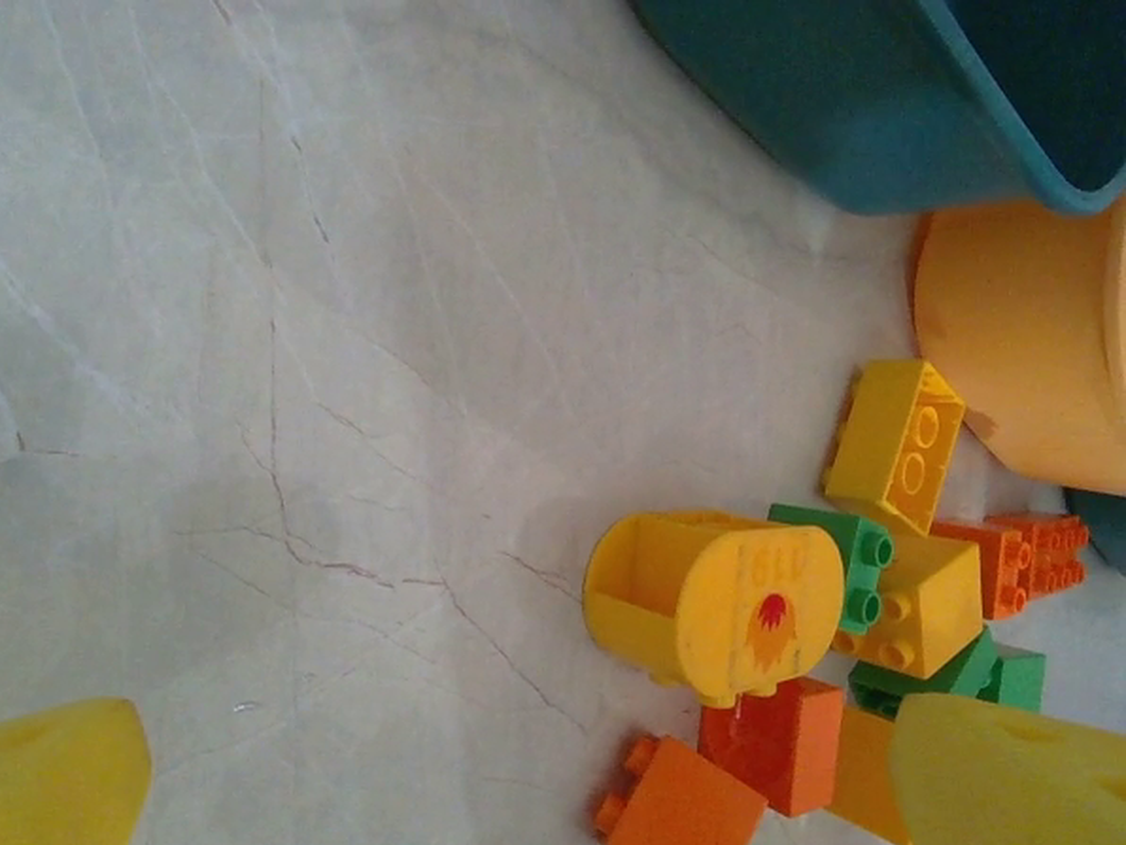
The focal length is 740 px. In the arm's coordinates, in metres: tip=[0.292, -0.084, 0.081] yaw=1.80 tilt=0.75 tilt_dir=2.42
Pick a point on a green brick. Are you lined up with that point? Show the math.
Green brick: pixel (881, 689)
Going straight down, the gripper lands at: (313, 626)
Gap right in the image ≈ 0.191 m
Gap up in the image ≈ -0.051 m
Image right, in the arm's axes = (cos(yaw), sin(yaw)) = (cos(1.80), sin(1.80)) = (-0.227, 0.974)
Image up, in the arm's axes = (-sin(yaw), cos(yaw)) = (-0.974, -0.227)
Move = gap right × image right + gap up × image up = 0.191 × (-0.227, 0.974) + (-0.051) × (-0.974, -0.227) = (0.006, 0.198) m
Target = tip + move = (0.292, -0.084) + (0.006, 0.198) = (0.298, 0.114) m
Distance to move = √(0.006² + 0.198²) = 0.198 m
Lined up (within 0.02 m)? 0.198 ≥ 0.02, so no
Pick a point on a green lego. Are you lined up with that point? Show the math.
Green lego: pixel (868, 549)
Going straight down, the gripper lands at: (313, 626)
Gap right in the image ≈ 0.143 m
Gap up in the image ≈ 0.005 m
Image right, in the arm's axes = (cos(yaw), sin(yaw)) = (cos(1.80), sin(1.80)) = (-0.227, 0.974)
Image up, in the arm's axes = (-sin(yaw), cos(yaw)) = (-0.974, -0.227)
Move = gap right × image right + gap up × image up = 0.143 × (-0.227, 0.974) + 0.005 × (-0.974, -0.227) = (-0.037, 0.138) m
Target = tip + move = (0.292, -0.084) + (-0.037, 0.138) = (0.255, 0.054) m
Distance to move = √((-0.037)² + 0.138²) = 0.143 m
Lined up (within 0.02 m)? 0.143 ≥ 0.02, so no
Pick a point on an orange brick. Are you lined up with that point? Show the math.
Orange brick: pixel (682, 830)
Going straight down, the gripper lands at: (313, 626)
Gap right in the image ≈ 0.083 m
Gap up in the image ≈ -0.059 m
Image right, in the arm's axes = (cos(yaw), sin(yaw)) = (cos(1.80), sin(1.80)) = (-0.227, 0.974)
Image up, in the arm's axes = (-sin(yaw), cos(yaw)) = (-0.974, -0.227)
Move = gap right × image right + gap up × image up = 0.083 × (-0.227, 0.974) + (-0.059) × (-0.974, -0.227) = (0.039, 0.094) m
Target = tip + move = (0.292, -0.084) + (0.039, 0.094) = (0.331, 0.010) m
Distance to move = √(0.039² + 0.094²) = 0.102 m
Lined up (within 0.02 m)? 0.102 ≥ 0.02, so no
